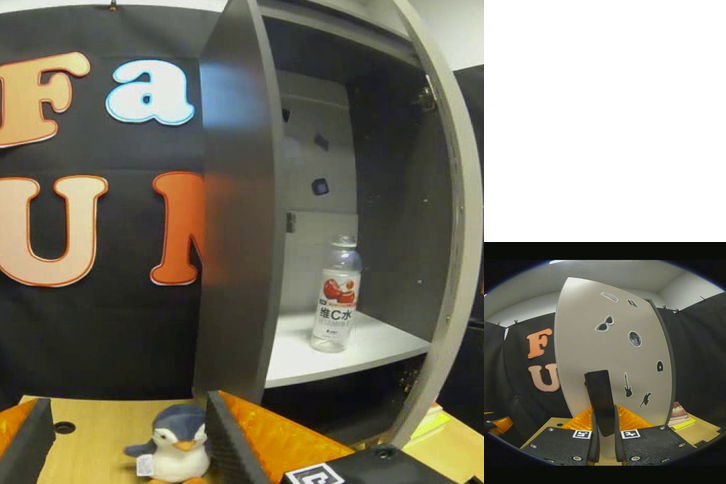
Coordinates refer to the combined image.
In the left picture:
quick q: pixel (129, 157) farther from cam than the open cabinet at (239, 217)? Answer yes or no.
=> Yes
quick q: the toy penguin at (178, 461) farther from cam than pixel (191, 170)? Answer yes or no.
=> No
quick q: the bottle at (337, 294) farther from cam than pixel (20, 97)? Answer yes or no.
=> No
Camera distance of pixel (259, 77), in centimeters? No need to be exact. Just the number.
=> 36
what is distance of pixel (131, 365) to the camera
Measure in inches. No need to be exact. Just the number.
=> 30
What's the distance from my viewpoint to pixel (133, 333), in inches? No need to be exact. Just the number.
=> 30
